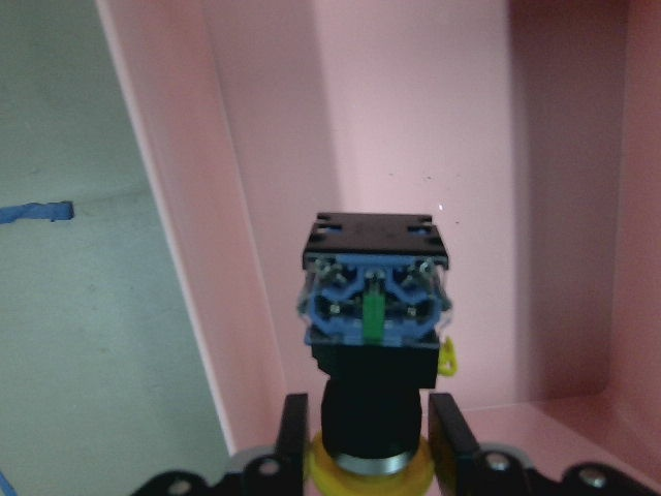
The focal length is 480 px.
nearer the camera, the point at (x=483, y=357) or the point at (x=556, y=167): The point at (x=556, y=167)
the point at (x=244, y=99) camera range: 10.3 inches
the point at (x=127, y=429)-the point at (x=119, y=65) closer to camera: The point at (x=119, y=65)
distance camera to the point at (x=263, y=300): 11.8 inches
